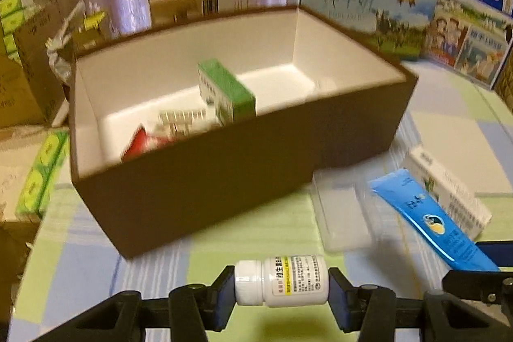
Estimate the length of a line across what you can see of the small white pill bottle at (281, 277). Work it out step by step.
Physical size ≈ 2.5 cm
Opposite edges: (280, 256), (283, 306)
Size in the image = √((283 - 280)² + (306 - 256)²) = 50 px
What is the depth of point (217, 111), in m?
0.38
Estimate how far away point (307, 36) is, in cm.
42.8
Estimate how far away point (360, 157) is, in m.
0.35
